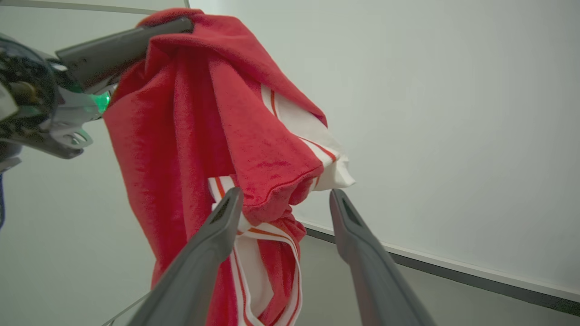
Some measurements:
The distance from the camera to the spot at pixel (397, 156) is sixty-two centimetres.
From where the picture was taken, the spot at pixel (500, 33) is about thirty-nine centimetres away.
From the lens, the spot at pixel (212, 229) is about eight centimetres away.
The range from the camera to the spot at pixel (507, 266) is fifty-four centimetres.
